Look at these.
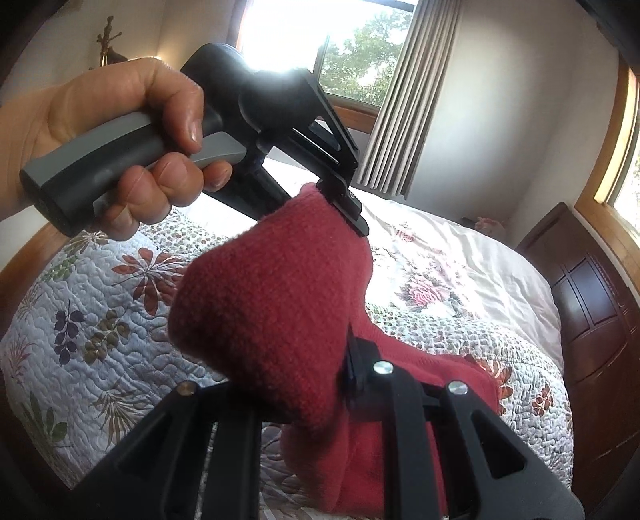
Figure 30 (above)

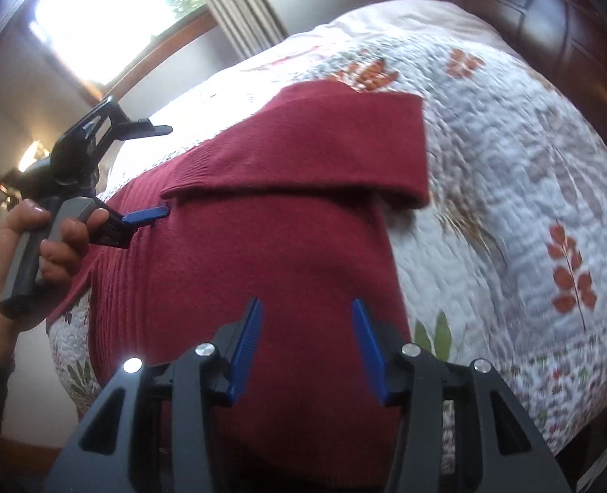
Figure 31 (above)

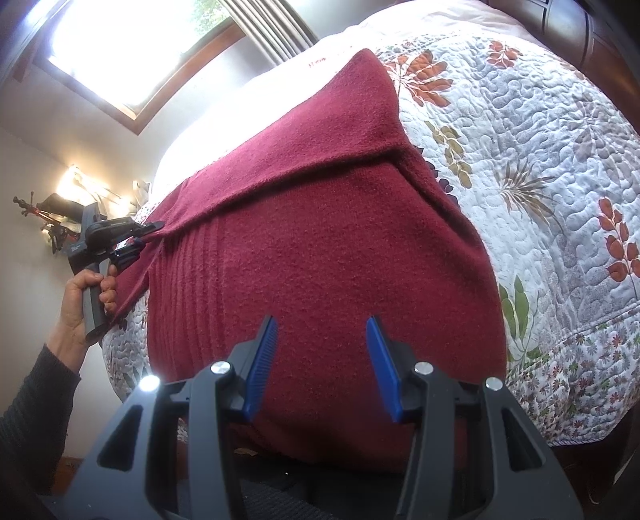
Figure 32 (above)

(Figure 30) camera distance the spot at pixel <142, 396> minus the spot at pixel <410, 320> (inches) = -12.8
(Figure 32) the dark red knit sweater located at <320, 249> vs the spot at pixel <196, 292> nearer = dark red knit sweater located at <320, 249>
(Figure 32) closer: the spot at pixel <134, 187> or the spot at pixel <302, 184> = spot at pixel <302, 184>
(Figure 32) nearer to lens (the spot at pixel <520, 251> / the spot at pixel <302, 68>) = spot at pixel <520, 251>
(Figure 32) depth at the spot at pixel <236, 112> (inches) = 39.4
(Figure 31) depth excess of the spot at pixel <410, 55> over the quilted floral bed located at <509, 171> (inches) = 3.1
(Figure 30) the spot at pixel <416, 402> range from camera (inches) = 2.4
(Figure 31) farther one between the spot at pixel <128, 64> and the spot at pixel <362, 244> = spot at pixel <128, 64>
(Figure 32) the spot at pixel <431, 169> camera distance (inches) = 9.2
